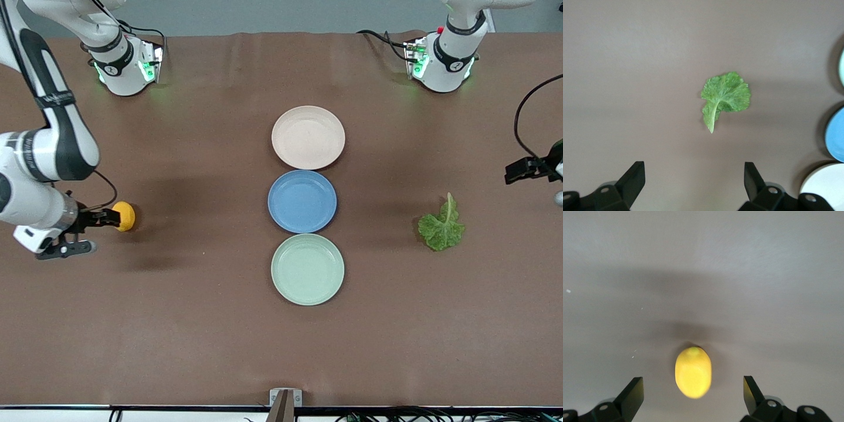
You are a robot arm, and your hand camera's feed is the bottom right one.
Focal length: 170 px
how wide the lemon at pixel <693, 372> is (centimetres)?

5.9 centimetres

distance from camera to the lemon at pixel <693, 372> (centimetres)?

26.0 centimetres

